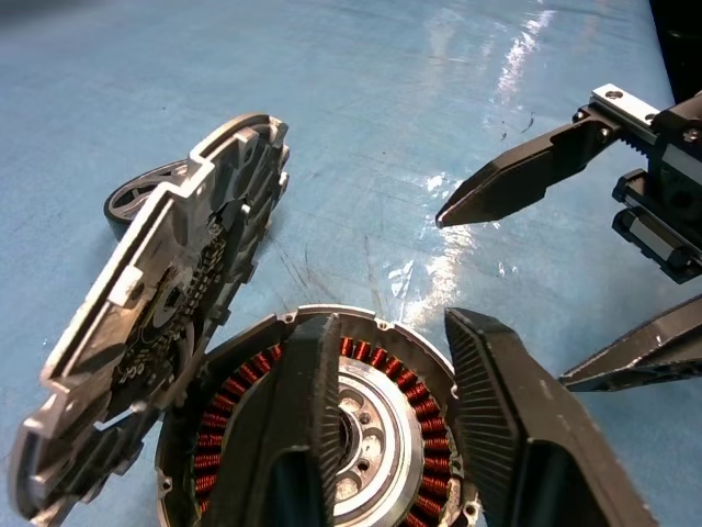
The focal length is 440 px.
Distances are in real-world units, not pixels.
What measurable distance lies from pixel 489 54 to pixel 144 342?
0.366 metres

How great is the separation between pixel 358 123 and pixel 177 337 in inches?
8.60

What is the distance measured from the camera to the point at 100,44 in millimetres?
329

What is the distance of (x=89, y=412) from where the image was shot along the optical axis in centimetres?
7.5

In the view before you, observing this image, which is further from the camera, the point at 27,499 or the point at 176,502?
the point at 176,502

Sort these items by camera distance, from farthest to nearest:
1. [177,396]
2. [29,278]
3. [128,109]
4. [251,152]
[128,109]
[29,278]
[177,396]
[251,152]

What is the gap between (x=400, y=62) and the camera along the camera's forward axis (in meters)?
0.340

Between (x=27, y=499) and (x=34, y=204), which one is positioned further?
(x=34, y=204)

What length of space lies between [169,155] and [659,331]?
0.255 m

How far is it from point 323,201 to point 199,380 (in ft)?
0.441

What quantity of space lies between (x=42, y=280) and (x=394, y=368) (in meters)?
0.173

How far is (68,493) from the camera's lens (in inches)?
3.04

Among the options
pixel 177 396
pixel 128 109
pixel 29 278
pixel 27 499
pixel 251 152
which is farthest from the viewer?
pixel 128 109

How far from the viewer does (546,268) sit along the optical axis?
22.5 centimetres

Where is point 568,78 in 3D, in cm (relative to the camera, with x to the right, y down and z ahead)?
(17.4, -15.1, 34.4)

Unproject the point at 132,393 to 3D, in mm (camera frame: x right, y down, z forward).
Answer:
(-49, 28, 95)

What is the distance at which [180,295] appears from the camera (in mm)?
99

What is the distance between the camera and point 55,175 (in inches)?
9.50

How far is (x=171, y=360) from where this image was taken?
111 mm

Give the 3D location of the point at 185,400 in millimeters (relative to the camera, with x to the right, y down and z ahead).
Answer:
(-50, 41, 131)

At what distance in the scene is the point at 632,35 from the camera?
411 millimetres

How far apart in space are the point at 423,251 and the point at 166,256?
16.3cm

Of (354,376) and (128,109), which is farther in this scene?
(128,109)
